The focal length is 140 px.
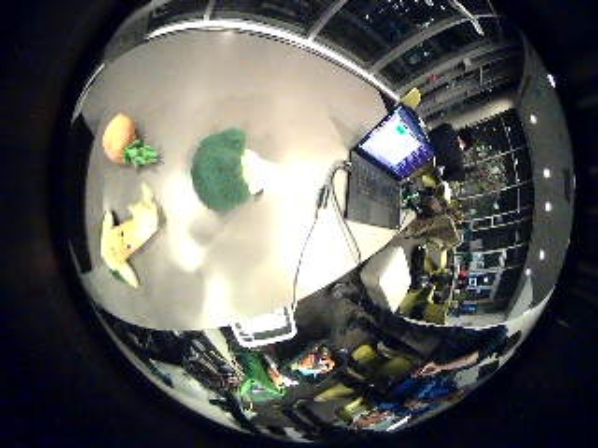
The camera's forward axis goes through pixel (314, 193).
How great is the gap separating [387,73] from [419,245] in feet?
11.93

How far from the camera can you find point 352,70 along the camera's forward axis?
5.126 feet

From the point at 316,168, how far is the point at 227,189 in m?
0.26

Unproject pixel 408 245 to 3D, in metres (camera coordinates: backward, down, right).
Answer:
(-1.940, 0.955, 1.492)

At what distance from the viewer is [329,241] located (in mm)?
374

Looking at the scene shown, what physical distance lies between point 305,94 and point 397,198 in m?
0.59

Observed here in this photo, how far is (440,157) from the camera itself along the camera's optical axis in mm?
962

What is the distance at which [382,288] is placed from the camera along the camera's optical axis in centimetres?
97.6

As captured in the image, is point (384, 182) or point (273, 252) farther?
point (384, 182)

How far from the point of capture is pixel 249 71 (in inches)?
13.12

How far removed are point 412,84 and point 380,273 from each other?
3.53m

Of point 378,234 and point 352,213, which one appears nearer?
point 352,213

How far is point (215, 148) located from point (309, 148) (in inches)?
10.45

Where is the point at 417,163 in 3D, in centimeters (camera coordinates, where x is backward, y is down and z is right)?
(-54.7, -10.8, 45.5)

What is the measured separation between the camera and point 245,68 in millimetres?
327

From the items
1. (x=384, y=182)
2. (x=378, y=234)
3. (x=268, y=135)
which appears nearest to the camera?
(x=268, y=135)

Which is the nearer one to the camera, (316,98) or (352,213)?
(352,213)

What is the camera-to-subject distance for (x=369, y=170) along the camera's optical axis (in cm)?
51.8

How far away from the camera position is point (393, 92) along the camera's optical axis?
233.4 centimetres

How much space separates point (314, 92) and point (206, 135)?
40.8cm

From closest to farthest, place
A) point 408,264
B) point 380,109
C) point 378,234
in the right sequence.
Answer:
point 378,234 → point 380,109 → point 408,264

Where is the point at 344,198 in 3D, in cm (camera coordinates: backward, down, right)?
(-43.9, 3.6, 8.7)

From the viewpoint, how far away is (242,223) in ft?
0.87
